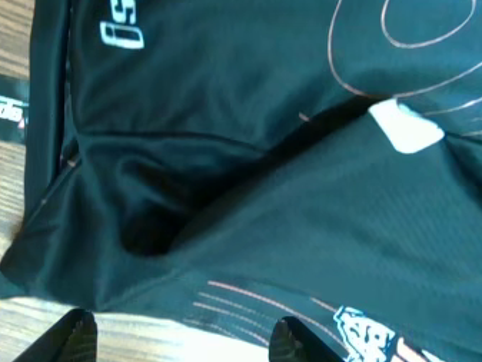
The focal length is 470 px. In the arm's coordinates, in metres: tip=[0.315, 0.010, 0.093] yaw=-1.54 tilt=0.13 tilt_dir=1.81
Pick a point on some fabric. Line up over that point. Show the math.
Fabric: pixel (239, 205)
Spot straight below the gripper: (215, 145)
Gap right in the image ≈ 0.011 m
Gap up in the image ≈ -0.021 m
Image right, in the arm's axes = (cos(yaw), sin(yaw)) = (cos(-1.54), sin(-1.54)) = (0.031, -1.000)
Image up, in the arm's axes = (-sin(yaw), cos(yaw)) = (1.000, 0.031)
Move = gap right × image right + gap up × image up = 0.011 × (0.031, -1.000) + (-0.021) × (1.000, 0.031) = (-0.021, -0.012) m
Goal = tip + move = (0.315, 0.010) + (-0.021, -0.012) = (0.294, -0.002) m
Length of the move = √((-0.021)² + (-0.012)²) = 0.024 m
Lined up before moving (within 0.02 m)? 0.024 ≥ 0.02, so no
